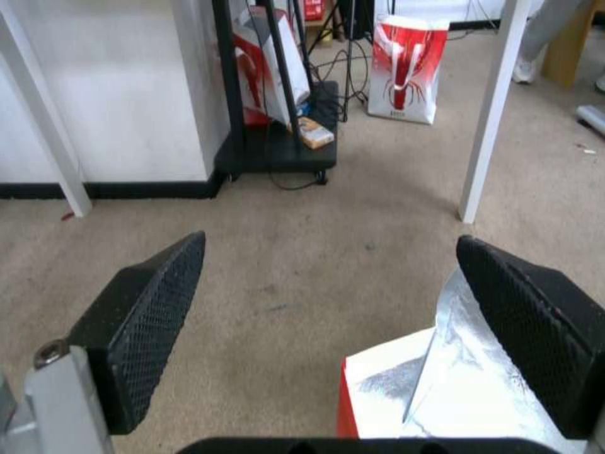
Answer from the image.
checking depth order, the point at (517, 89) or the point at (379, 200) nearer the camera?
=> point at (379, 200)
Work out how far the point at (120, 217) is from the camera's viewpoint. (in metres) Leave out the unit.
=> 0.992
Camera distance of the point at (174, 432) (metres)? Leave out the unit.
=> 0.530
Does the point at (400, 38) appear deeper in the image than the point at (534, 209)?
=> Yes
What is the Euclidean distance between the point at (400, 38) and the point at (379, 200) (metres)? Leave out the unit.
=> 0.607
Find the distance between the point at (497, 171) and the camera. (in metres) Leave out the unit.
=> 1.040
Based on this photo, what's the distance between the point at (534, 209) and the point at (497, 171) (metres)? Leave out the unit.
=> 0.192
